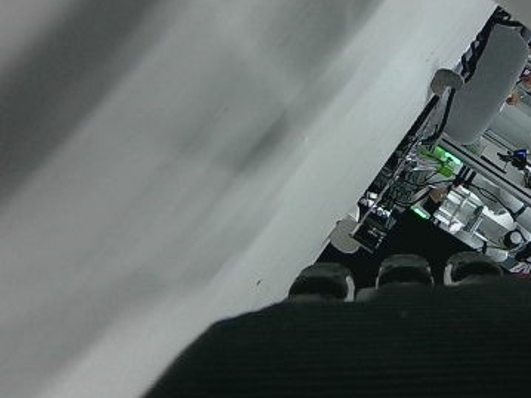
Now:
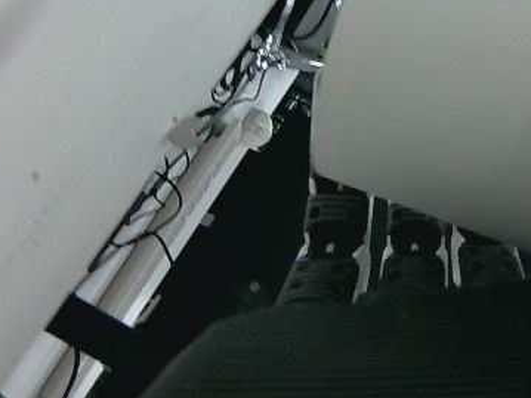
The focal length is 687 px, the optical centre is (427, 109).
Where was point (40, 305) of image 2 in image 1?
out of view
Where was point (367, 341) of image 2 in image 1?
on the gripper
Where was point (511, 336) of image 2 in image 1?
on the gripper
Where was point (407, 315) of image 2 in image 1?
on the gripper
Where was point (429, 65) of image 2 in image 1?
out of view
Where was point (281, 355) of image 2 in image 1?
on the gripper
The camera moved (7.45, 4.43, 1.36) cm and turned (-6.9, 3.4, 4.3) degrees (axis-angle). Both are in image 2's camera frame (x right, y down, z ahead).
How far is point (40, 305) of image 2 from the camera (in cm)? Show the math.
Match in image 1: out of view, so can't triangulate
Estimated depth ≈ 43.5 cm
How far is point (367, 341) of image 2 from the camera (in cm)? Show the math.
Match in image 1: it moves with the camera, so can't triangulate
Estimated depth ≈ 9.3 cm
